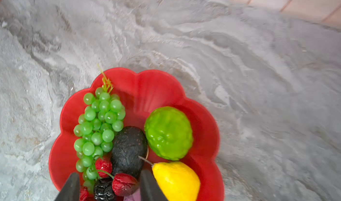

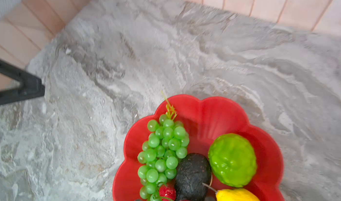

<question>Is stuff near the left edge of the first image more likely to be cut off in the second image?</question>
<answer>no</answer>
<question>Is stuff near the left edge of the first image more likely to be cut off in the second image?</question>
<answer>no</answer>
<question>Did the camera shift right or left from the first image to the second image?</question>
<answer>left</answer>
